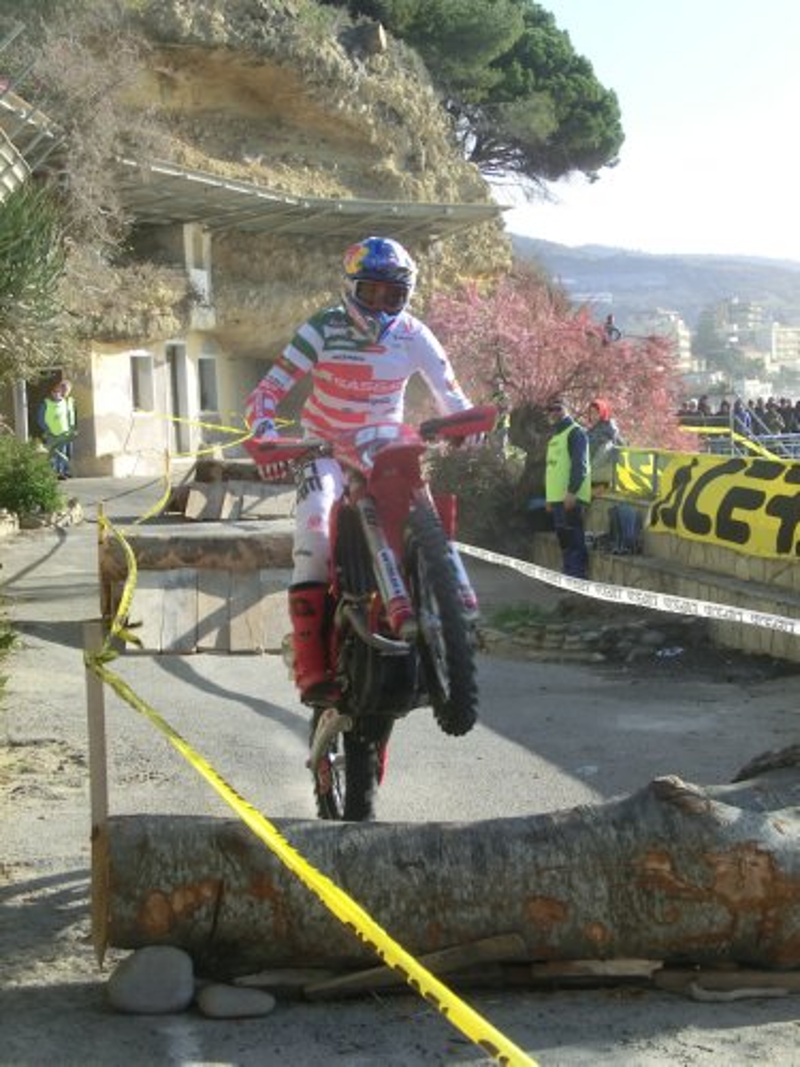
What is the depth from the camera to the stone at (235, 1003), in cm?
383.2
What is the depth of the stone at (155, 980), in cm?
385.7
